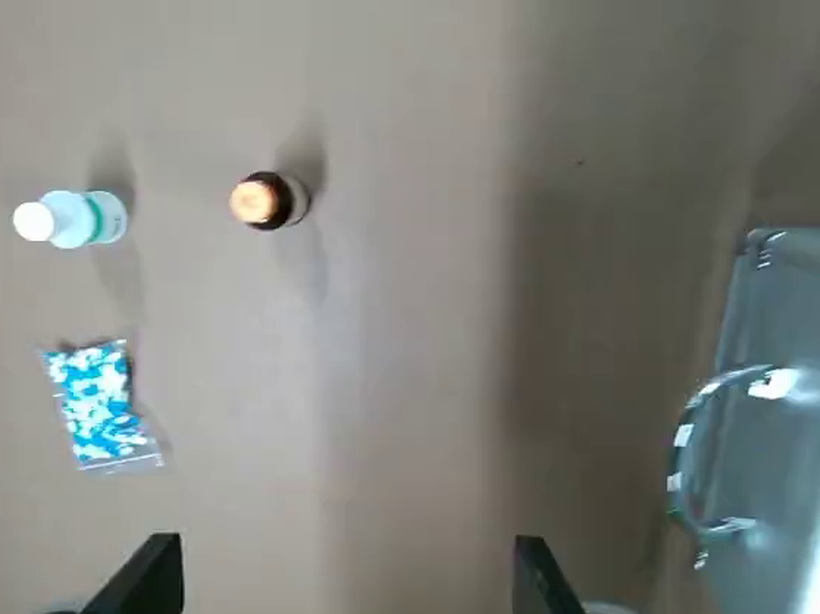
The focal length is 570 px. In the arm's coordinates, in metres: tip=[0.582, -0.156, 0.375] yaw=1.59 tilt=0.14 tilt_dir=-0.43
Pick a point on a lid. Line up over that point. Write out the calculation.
Lid: pixel (34, 224)
Going straight down, the gripper lands at: (404, 313)
Gap right in the picture: about -0.276 m
Gap up in the picture: about 0.082 m
Picture right, in the arm's axes = (cos(yaw), sin(yaw)) = (cos(1.59), sin(1.59)) = (-0.019, 1.000)
Picture up, in the arm's axes = (-sin(yaw), cos(yaw)) = (-1.000, -0.019)
Move = gap right * picture right + gap up * picture up = -0.276 * (-0.019, 1.000) + 0.082 * (-1.000, -0.019) = (-0.077, -0.278) m
Goal = tip + move = (0.582, -0.156) + (-0.077, -0.278) = (0.505, -0.434) m
Distance to move = sqrt((-0.077)^2 + (-0.278)^2) = 0.288 m
Lined up already (within 0.02 m)? 0.288 >= 0.02, so no
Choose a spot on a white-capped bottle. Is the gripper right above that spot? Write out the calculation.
White-capped bottle: pixel (66, 219)
Going straight down, the gripper lands at: (404, 313)
Gap right in the picture: about -0.261 m
Gap up in the picture: about 0.086 m
Picture right, in the arm's axes = (cos(yaw), sin(yaw)) = (cos(1.59), sin(1.59)) = (-0.019, 1.000)
Picture up, in the arm's axes = (-sin(yaw), cos(yaw)) = (-1.000, -0.019)
Move = gap right * picture right + gap up * picture up = -0.261 * (-0.019, 1.000) + 0.086 * (-1.000, -0.019) = (-0.081, -0.263) m
Goal = tip + move = (0.582, -0.156) + (-0.081, -0.263) = (0.501, -0.419) m
Distance to move = sqrt((-0.081)^2 + (-0.263)^2) = 0.275 m
Lined up (within 0.02 m)? 0.275 >= 0.02, so no
